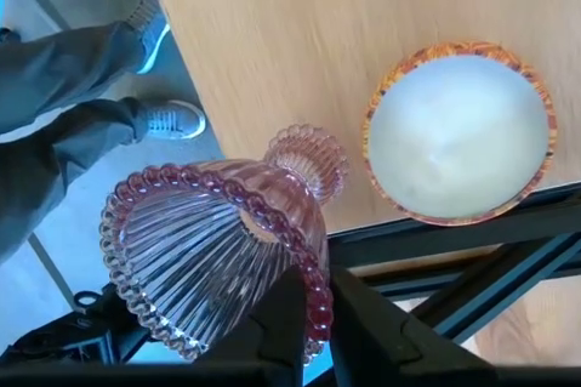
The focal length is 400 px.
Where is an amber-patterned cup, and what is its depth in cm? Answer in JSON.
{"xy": [460, 126], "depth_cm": 12.5}
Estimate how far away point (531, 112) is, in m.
0.12
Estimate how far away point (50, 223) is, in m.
1.58
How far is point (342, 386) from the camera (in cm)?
8.9
